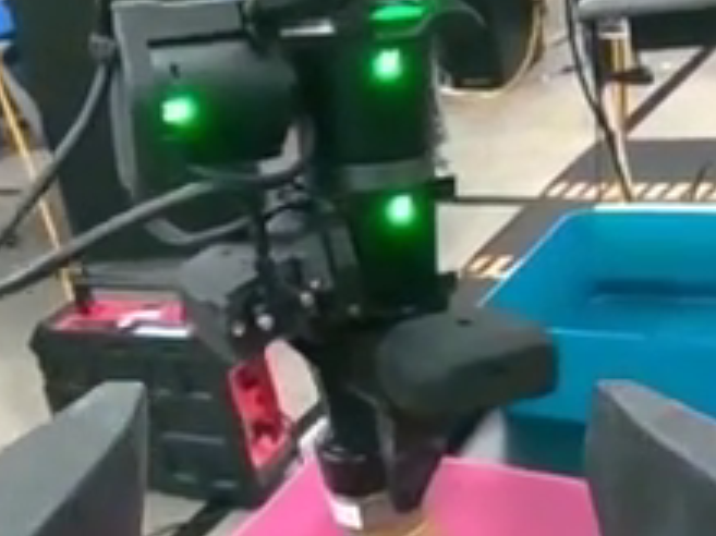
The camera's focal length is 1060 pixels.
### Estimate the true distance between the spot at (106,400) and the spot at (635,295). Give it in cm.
About 71.6 cm

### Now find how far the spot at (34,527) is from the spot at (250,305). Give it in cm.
About 33.5 cm

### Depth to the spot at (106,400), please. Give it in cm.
About 9.8 cm

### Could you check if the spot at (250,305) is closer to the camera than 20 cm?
No

